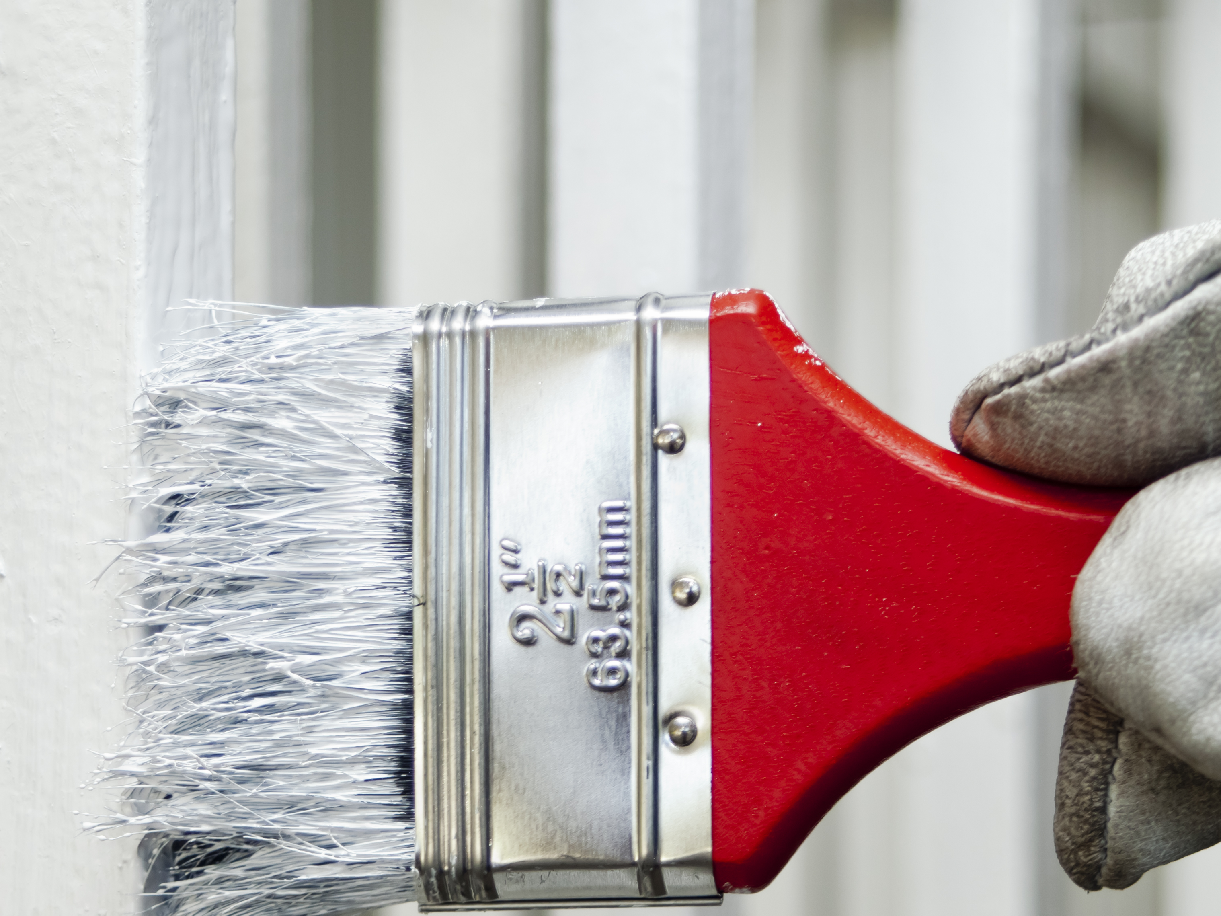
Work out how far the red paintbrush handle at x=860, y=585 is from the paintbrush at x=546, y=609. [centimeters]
approximately 3.4 cm
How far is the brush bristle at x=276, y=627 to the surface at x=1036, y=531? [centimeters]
approximately 8.1 cm
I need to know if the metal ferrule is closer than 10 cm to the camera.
no
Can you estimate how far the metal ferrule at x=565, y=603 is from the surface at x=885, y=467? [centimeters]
approximately 3.7 cm
